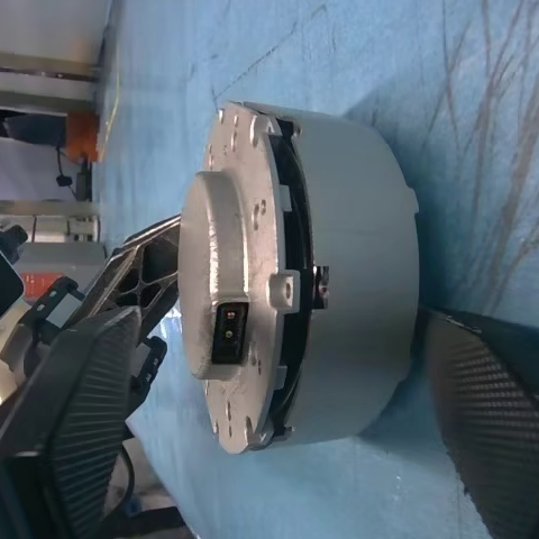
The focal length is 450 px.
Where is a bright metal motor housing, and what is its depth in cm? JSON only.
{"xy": [301, 195], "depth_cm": 9.1}
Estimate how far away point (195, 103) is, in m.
0.284
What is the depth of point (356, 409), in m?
0.101
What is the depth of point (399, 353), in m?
0.092
